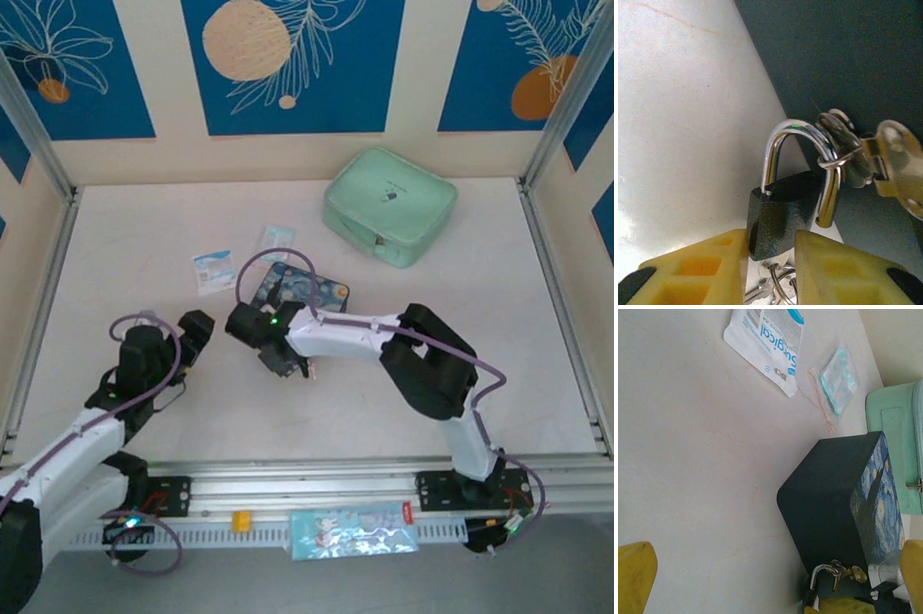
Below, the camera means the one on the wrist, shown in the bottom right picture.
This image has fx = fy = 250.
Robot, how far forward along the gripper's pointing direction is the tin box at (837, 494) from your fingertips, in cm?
10.0 cm.
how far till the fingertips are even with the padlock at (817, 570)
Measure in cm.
10.5 cm.
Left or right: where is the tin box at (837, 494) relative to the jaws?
Right.
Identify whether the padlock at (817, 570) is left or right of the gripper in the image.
Right.
